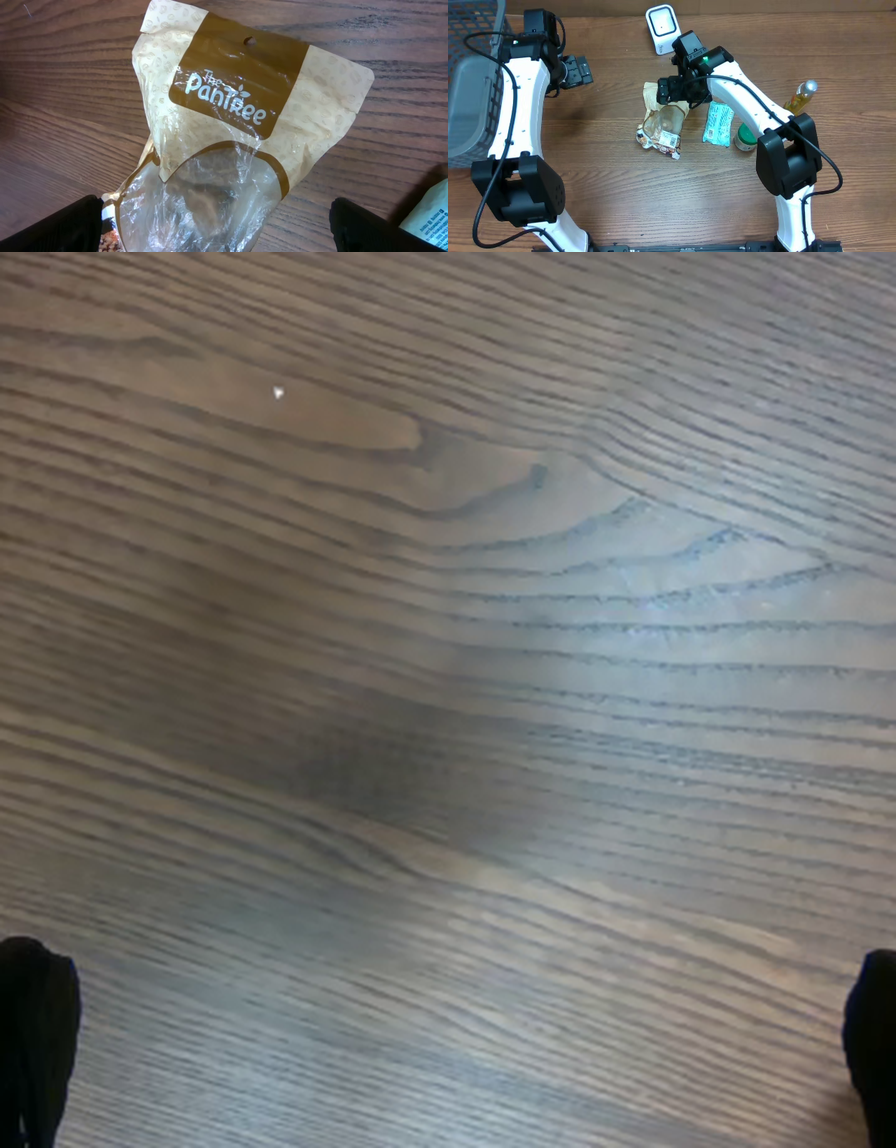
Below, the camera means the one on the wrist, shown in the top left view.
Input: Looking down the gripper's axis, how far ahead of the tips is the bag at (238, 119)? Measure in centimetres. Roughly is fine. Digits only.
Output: 6
